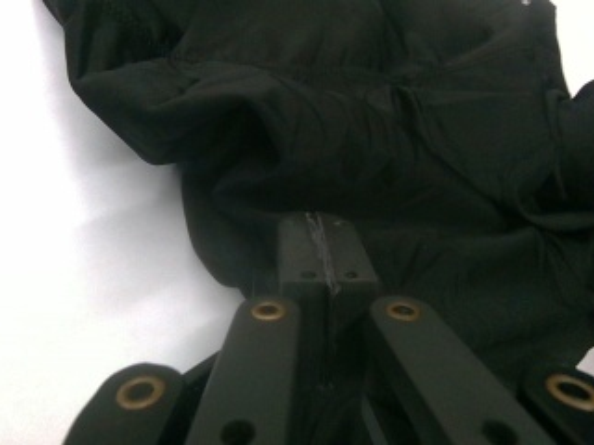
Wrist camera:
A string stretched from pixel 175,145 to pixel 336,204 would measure 6.1 cm.
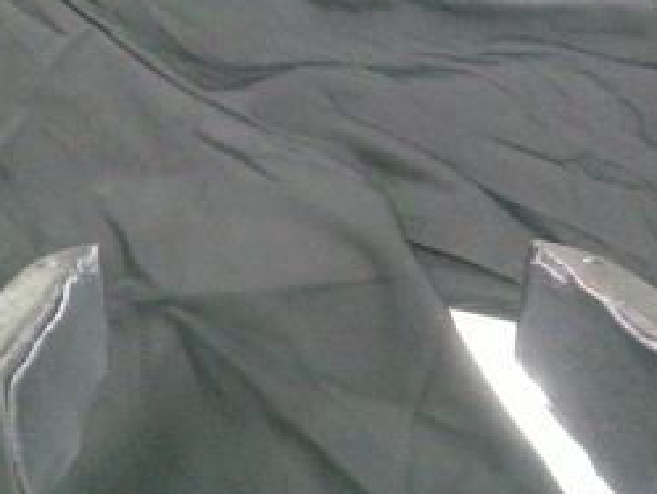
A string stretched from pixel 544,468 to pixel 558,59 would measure 17.3 cm.
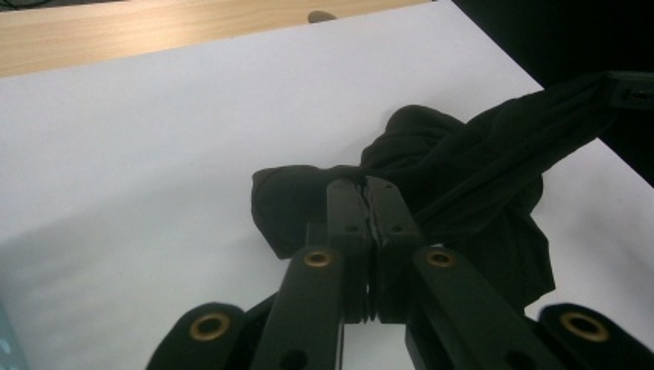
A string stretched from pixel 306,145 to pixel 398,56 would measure 20.8 cm.
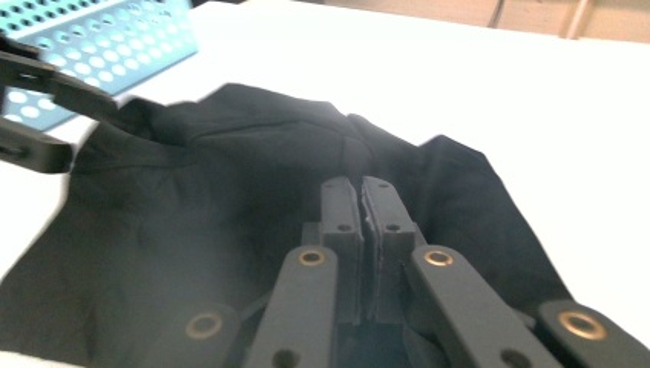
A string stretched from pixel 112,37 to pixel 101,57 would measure 2.3 cm.
